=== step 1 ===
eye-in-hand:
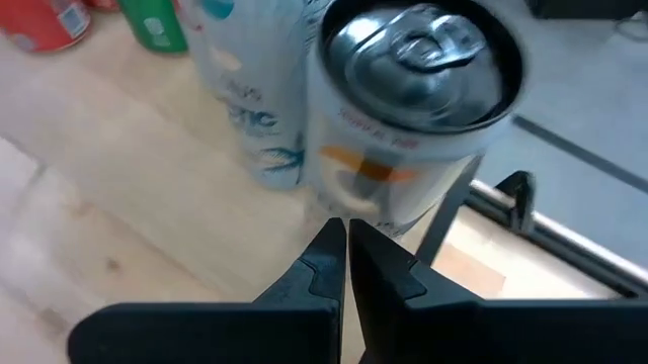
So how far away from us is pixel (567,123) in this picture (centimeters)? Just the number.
153.0
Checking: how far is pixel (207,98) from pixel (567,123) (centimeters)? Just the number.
179.0
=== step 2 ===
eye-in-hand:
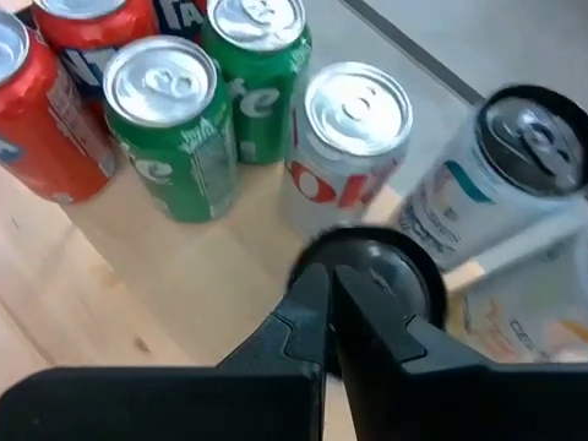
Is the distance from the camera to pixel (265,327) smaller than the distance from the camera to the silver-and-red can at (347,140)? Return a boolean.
True
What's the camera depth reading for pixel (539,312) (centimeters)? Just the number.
16.8
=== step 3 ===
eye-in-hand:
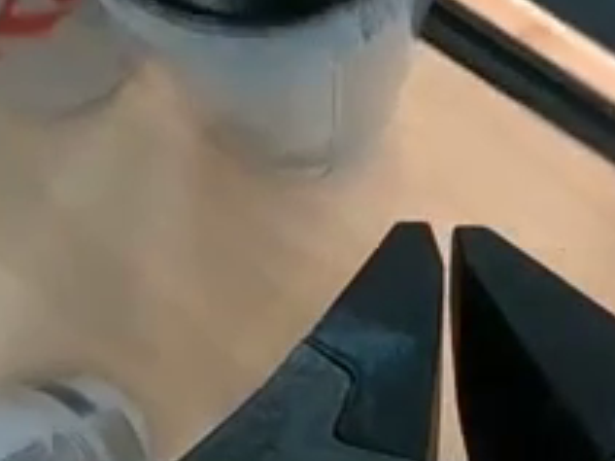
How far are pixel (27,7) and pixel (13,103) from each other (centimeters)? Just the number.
7.1
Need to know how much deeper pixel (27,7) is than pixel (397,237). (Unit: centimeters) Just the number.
8.6
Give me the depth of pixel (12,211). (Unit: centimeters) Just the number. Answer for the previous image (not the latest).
44.1
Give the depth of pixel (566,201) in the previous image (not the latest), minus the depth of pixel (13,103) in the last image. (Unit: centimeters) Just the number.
-10.2
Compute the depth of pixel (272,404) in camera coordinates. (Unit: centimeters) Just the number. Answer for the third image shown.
6.9
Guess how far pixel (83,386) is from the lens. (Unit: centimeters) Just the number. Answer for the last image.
25.7
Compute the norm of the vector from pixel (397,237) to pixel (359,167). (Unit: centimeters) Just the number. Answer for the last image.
16.8
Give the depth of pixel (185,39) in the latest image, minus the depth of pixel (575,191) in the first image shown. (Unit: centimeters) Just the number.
-124.7
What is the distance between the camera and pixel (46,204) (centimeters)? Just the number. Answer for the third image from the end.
36.2
